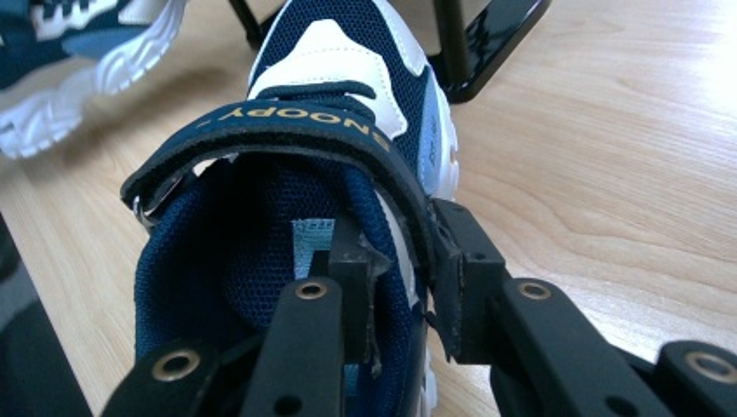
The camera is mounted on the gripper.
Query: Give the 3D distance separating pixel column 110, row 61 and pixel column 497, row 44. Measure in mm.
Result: 325
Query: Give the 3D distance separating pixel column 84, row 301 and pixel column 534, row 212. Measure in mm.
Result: 299
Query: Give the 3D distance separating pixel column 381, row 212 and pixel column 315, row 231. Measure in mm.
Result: 28
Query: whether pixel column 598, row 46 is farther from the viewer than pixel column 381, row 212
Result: Yes.
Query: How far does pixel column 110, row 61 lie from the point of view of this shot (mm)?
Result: 329
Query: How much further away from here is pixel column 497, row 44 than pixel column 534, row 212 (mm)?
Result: 67
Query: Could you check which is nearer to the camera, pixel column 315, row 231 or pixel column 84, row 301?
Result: pixel column 315, row 231
